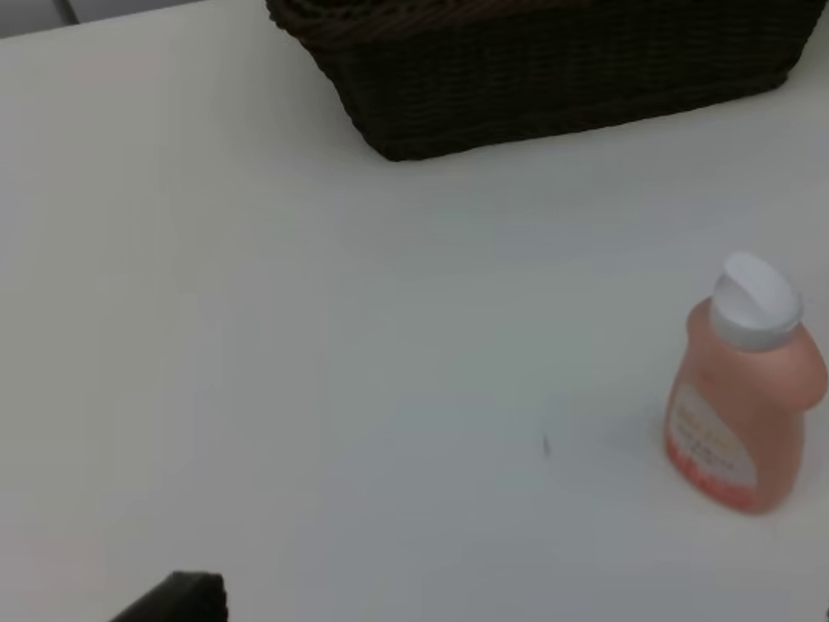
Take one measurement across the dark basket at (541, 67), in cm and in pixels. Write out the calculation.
Physical size ≈ 24.4 cm
Edge pixels: (329, 79), (786, 79)
Apparent size = 786 − 329 = 457 px
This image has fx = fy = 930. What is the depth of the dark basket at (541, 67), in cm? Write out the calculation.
Depth = focal length × physical size / apparent size = 930 × 24.4 / 457 = 49.7 cm
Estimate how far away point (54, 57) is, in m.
0.553
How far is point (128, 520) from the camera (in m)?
0.379
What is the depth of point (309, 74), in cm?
53.7
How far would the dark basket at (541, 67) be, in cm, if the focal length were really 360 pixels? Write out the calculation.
Depth = focal length × physical size / apparent size = 360 × 24.4 / 457 = 19.2 cm
